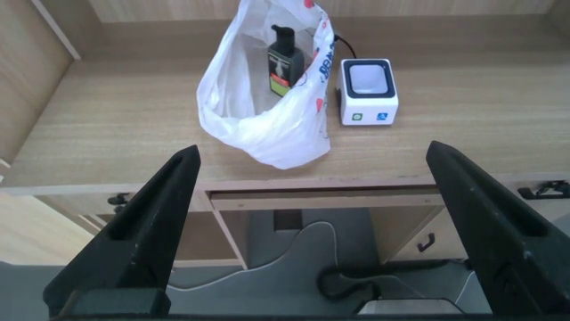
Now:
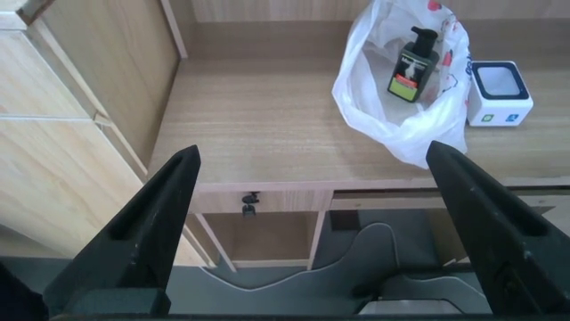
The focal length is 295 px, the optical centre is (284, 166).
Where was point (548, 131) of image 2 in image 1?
[422, 129]
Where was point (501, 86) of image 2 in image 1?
[372, 85]
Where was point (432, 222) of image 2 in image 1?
[374, 220]
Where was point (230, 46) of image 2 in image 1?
[127, 47]
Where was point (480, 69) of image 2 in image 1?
[353, 68]
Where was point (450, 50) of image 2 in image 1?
[317, 48]
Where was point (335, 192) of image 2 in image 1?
[209, 192]
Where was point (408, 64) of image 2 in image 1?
[275, 63]
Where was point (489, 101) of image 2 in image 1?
[354, 99]
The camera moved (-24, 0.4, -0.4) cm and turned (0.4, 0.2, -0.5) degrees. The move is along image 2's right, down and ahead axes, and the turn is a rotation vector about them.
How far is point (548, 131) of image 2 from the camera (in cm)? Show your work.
Match in image 1: (422, 129)
Lens distortion: small
Corrected for the turn = (422, 129) rotated by (-0.4, -0.2, 0.5) degrees = (421, 132)
Disparity in x = 421 - 548 = -127 px
Pixels from centre = 421 - 284 = 137 px
Depth = (focal length * move right - pixels from centre * move ahead) / disparity = (295 * (-24) - 137 * (-0.4)) / (-127) = (-7080 - (-54.8)) / (-127) = -7025.2 / (-127) = 55.3 cm
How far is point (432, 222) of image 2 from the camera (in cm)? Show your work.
Match in image 1: (374, 220)
Lens distortion: small
Corrected for the turn = (374, 220) rotated by (-0.4, -0.2, 0.5) degrees = (373, 223)
Disparity in x = 373 - 432 = -59 px
Pixels from centre = 373 - 284 = 89 px
Depth = (focal length * move right - pixels from centre * move ahead) / disparity = (295 * (-24) - 89 * (-0.4)) / (-59) = (-7080 - (-35.6)) / (-59) = -7044.4 / (-59) = 119.4 cm
